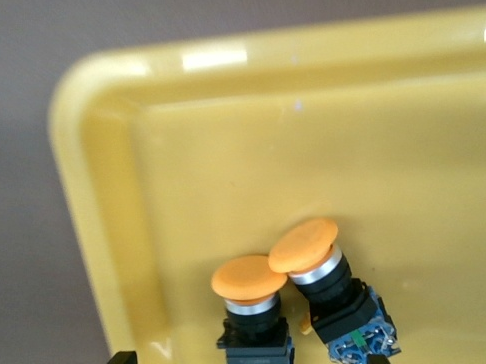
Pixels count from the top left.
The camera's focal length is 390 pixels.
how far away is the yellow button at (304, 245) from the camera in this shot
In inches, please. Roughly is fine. 7
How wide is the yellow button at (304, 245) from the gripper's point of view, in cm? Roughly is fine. 4
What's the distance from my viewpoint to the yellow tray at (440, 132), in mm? 192
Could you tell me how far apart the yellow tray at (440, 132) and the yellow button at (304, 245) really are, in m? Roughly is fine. 0.09
